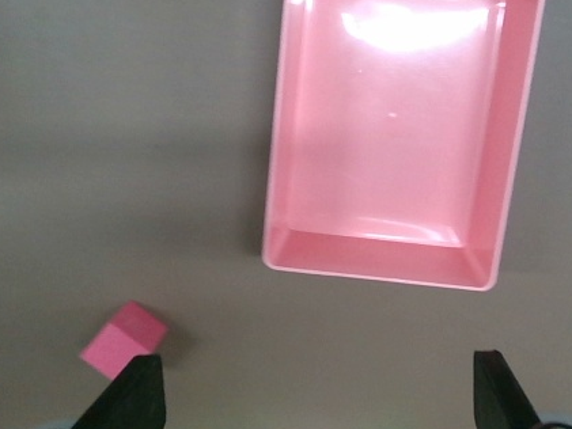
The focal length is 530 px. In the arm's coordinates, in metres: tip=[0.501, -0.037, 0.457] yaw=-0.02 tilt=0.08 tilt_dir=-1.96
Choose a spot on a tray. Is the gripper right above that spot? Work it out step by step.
Tray: at (281, 152)
Going straight down, the gripper lands at: (351, 143)
Error right in the picture ≈ -0.075 m
Error up in the picture ≈ -0.003 m
Picture right, in the arm's axes = (cos(yaw), sin(yaw)) = (cos(-0.02), sin(-0.02)) = (1.000, -0.020)
Picture up, in the arm's axes = (-sin(yaw), cos(yaw)) = (0.020, 1.000)
Move = error right × picture right + error up × picture up = -0.075 × (1.000, -0.020) + (-0.003) × (0.020, 1.000) = (-0.075, -0.002) m
New position = tip + move = (0.501, -0.037) + (-0.075, -0.002) = (0.426, -0.039) m
Length of the move = √((-0.075)² + (-0.002)²) = 0.075 m
Lined up (within 0.02 m)? 0.075 ≥ 0.02, so no
